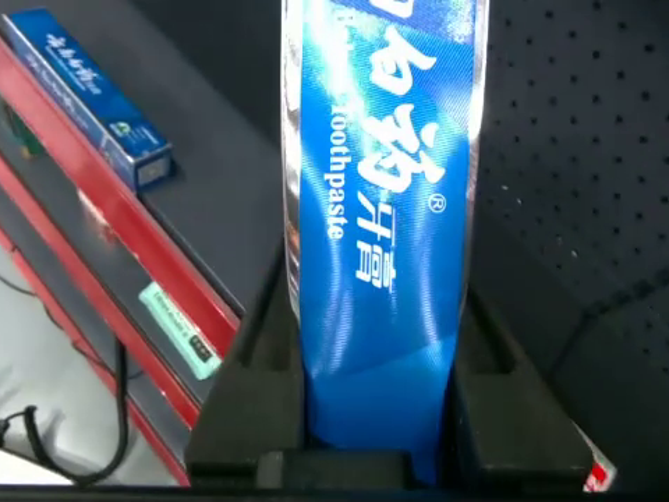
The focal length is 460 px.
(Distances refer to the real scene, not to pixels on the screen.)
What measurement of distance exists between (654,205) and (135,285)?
2.324ft

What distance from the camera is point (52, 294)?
1.04m

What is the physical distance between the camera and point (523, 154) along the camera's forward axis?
0.47 metres

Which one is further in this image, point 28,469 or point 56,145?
point 28,469

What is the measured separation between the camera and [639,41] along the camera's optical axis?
372 mm

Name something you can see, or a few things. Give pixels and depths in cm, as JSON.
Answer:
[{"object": "flat blue box", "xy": [87, 91], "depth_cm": 37.4}]

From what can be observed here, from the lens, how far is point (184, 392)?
0.71 meters

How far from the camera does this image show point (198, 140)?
44.2 centimetres

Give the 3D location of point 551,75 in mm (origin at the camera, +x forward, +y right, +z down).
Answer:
(425, 194, -158)

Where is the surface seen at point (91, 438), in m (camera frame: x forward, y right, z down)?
(1.055, -0.565, 0.435)

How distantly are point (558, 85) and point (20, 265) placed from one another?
1.18 m

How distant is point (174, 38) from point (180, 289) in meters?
0.30

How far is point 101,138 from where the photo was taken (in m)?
0.38

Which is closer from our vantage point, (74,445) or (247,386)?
(247,386)

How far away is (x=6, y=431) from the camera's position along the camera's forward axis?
98.5 centimetres

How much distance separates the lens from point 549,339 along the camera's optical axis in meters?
0.46

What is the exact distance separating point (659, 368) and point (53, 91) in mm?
632

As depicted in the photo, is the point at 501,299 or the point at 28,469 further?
the point at 28,469
